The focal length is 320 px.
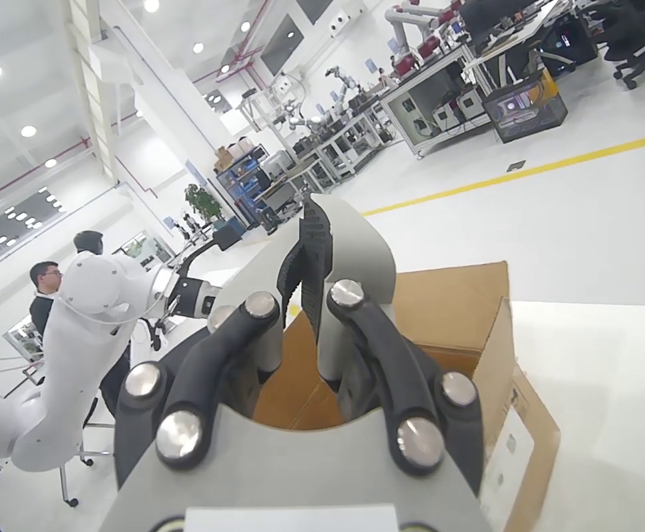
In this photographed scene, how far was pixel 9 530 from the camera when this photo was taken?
2.379 metres

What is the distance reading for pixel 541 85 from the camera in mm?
2318

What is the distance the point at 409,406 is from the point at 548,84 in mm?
3199

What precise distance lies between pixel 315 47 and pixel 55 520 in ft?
24.734

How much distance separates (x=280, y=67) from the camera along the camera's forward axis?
258.08 inches

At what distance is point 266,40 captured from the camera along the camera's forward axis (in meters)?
6.481

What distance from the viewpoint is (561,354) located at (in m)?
0.533

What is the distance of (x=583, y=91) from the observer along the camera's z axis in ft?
8.471

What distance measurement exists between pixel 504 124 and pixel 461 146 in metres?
0.721

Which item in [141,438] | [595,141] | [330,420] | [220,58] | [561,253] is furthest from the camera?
[220,58]

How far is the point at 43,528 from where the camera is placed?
2.199 meters

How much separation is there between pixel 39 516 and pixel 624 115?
5.090m

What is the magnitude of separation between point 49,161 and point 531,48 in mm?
8434

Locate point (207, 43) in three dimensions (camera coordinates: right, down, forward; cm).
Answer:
(-245.0, -464.9, 597.0)

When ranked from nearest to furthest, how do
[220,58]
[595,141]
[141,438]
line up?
[141,438] → [595,141] → [220,58]

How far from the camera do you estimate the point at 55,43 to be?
4.046m

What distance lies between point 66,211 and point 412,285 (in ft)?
26.345

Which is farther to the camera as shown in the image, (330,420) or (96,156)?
(96,156)

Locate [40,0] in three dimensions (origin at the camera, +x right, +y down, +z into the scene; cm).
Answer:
(-371.4, -343.1, 329.6)

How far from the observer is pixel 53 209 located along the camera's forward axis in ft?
20.214

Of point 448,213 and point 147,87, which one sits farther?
point 147,87

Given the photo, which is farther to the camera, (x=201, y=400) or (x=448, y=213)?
(x=448, y=213)

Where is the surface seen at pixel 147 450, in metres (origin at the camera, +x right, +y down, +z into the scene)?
(-0.032, 0.034, 0.060)
